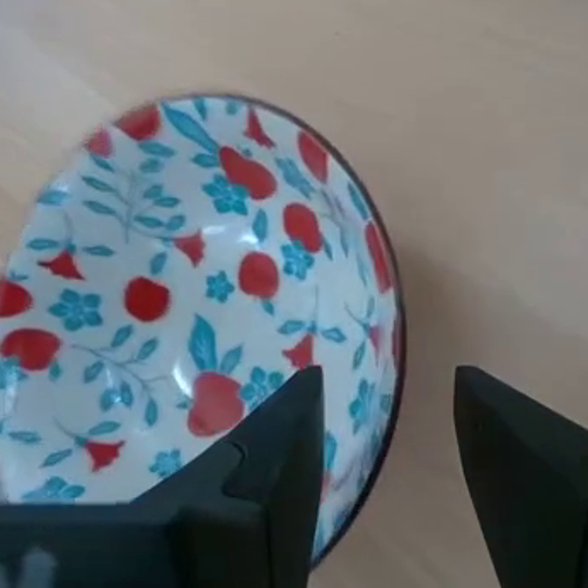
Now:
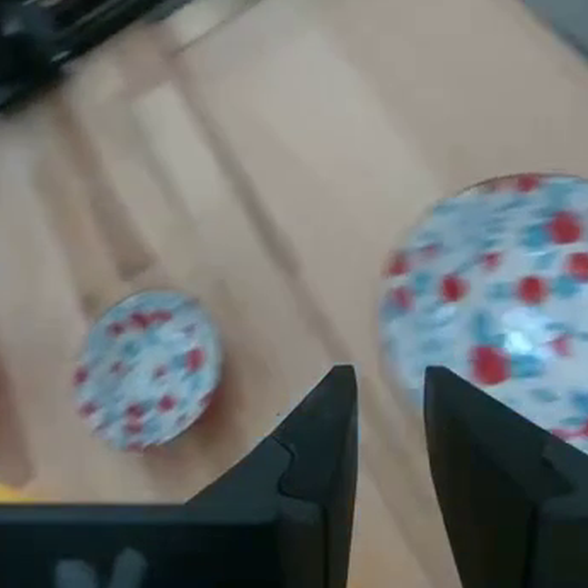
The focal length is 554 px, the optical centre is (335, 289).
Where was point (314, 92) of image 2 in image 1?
[34, 122]
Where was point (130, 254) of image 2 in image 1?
hidden
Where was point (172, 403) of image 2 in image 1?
hidden
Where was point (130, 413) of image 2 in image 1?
hidden
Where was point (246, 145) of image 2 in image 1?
out of view
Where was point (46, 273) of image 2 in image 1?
out of view
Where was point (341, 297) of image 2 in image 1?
hidden
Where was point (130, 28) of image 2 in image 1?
out of view
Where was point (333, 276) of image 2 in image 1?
hidden
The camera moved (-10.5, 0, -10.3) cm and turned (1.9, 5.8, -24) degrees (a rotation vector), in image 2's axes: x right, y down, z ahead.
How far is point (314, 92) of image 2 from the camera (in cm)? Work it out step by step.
Same point in image 1: (34, 122)
Lens distortion: small
Corrected for the turn = (34, 122) rotated by (-1.9, -5.8, 24) degrees = (60, 9)
Disparity in x = 60 - 314 = -254 px
Pixels from centre = 60 - 335 = -275 px
Depth = (focal length × move right - pixels from centre × move ahead) / disparity = (554 × (-10.5) - (-275) × (-10.3)) / (-254) = (-5817 - 2832.5) / (-254) = -8649.5 / (-254) = 34.1 cm
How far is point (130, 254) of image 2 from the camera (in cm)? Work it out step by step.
Same point in image 1: hidden, so can't triangulate
Depth by eye ≈ 51.2 cm
